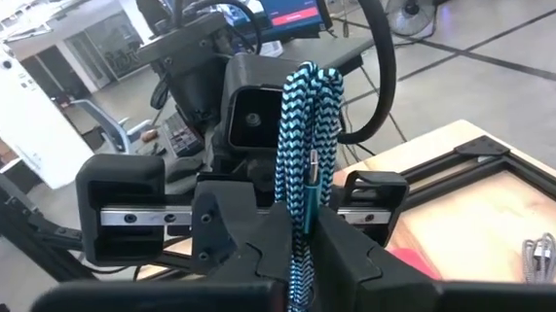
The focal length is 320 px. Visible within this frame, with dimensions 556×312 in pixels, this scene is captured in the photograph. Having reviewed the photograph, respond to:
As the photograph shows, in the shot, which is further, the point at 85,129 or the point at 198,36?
the point at 85,129

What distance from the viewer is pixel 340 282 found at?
7.0 centimetres

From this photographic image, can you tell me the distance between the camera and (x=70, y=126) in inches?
147.82

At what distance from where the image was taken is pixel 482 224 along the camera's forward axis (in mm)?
465

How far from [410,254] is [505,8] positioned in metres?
4.302

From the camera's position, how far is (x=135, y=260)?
0.175m

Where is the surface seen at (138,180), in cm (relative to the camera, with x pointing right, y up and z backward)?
(-7.3, -1.3, -16.3)

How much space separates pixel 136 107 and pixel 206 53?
4.322 metres

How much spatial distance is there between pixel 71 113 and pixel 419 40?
4579 millimetres

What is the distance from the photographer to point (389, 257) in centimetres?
6.9

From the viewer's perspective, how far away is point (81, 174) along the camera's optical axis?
5.93 inches

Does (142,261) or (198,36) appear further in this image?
(198,36)

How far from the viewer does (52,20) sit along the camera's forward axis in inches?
159.46

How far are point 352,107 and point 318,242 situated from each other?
3.116 meters

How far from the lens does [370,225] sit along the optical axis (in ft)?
0.697

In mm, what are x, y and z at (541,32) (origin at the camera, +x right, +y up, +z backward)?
(2265, 1061, -2778)

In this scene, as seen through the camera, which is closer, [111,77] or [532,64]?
[532,64]

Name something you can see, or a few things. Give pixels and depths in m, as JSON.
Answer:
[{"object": "metal plug", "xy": [314, 166], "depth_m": 0.095}]
